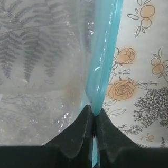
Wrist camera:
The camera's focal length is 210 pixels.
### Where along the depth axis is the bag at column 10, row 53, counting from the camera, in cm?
18.5 centimetres.

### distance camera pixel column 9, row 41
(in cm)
Its depth is about 17.9 centimetres.

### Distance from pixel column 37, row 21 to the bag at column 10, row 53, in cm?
I'd say 3.7 centimetres.

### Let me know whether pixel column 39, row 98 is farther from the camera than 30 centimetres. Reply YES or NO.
NO.

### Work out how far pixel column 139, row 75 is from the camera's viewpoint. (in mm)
208 millimetres or so.

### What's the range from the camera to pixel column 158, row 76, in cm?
That's 21.1 centimetres.

